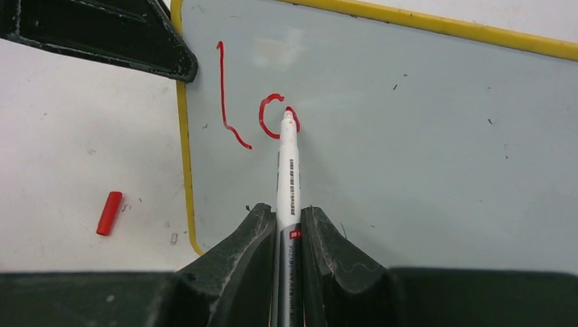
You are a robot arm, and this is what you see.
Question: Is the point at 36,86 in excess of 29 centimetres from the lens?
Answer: yes

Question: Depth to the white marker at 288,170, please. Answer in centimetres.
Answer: 14.7

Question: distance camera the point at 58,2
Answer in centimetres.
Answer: 15.4

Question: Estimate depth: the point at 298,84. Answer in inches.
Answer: 7.1

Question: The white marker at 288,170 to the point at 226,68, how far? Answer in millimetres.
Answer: 76

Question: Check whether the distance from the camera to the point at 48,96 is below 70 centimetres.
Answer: yes

